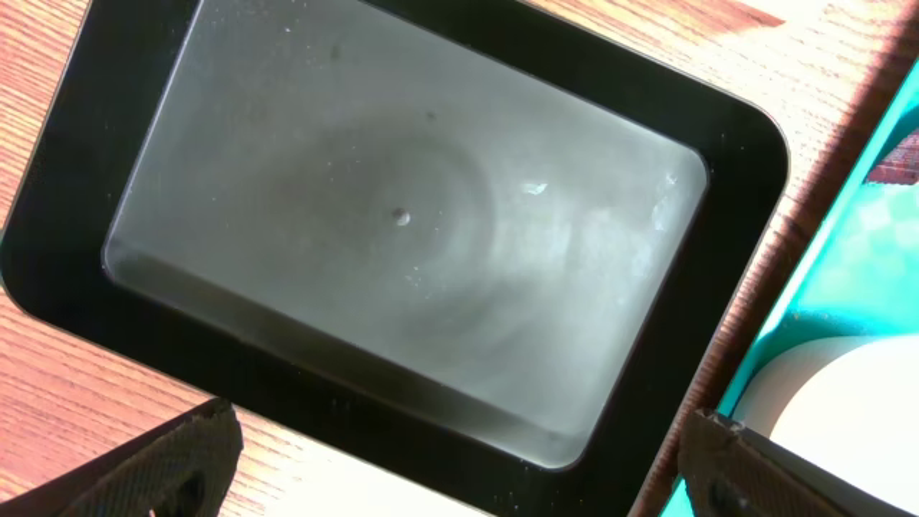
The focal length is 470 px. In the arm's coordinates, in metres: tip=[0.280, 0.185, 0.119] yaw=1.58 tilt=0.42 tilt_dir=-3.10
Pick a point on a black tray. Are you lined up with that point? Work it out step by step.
Black tray: at (88, 171)
Spot straight below the gripper: (462, 320)
Error right in the picture ≈ -0.165 m
Error up in the picture ≈ 0.068 m
Picture right, in the arm's axes = (cos(yaw), sin(yaw)) = (cos(1.58), sin(1.58)) = (-0.009, 1.000)
Picture up, in the arm's axes = (-sin(yaw), cos(yaw)) = (-1.000, -0.009)
Move = error right × picture right + error up × picture up = -0.165 × (-0.009, 1.000) + 0.068 × (-1.000, -0.009) = (-0.067, -0.166) m
New position = tip + move = (0.280, 0.185) + (-0.067, -0.166) = (0.213, 0.019) m
Length of the move = √((-0.067)² + (-0.166)²) = 0.179 m
Lined up (within 0.02 m)? 0.179 ≥ 0.02, so no
